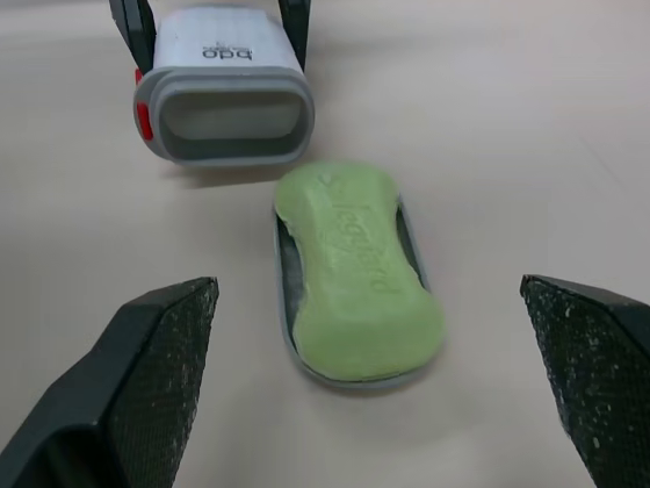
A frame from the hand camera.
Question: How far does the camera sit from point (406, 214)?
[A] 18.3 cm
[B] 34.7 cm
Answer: [A] 18.3 cm

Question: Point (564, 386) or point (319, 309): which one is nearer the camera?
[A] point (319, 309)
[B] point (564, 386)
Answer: [B] point (564, 386)

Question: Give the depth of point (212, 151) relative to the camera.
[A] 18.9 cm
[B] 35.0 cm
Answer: [A] 18.9 cm

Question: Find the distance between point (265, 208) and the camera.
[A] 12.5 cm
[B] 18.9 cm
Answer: [B] 18.9 cm

